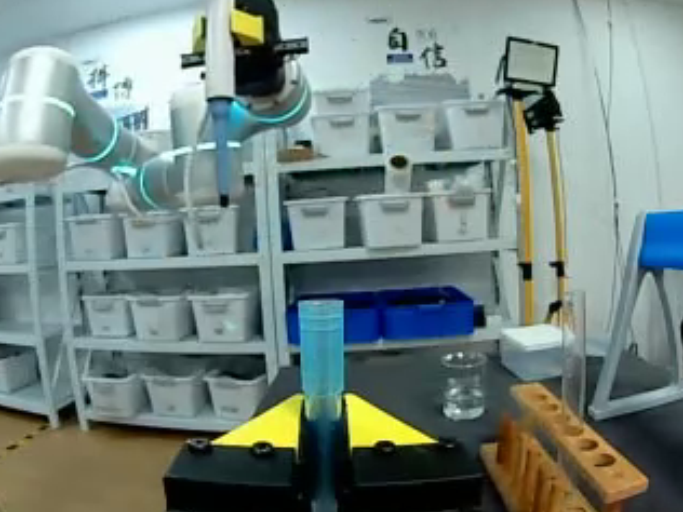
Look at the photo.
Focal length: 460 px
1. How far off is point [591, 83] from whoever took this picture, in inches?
97
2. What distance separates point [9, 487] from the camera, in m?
1.43
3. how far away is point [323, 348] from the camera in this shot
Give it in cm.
11
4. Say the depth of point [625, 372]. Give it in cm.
65
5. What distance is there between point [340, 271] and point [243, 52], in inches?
87
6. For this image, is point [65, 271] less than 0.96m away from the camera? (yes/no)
no
